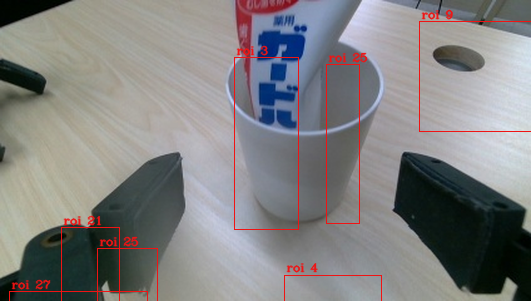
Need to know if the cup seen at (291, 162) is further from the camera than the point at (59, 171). no
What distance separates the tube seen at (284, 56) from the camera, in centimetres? ~10.9 centimeters
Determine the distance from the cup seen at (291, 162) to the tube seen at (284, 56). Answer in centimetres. ~4.7 centimeters
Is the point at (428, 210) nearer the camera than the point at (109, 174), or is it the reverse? the point at (428, 210)
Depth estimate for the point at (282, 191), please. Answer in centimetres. ~15.7 centimeters
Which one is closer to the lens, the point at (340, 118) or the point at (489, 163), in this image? the point at (340, 118)
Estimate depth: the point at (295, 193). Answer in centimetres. ~15.5 centimeters
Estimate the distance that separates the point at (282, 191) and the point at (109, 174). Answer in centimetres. ~15.8 centimeters
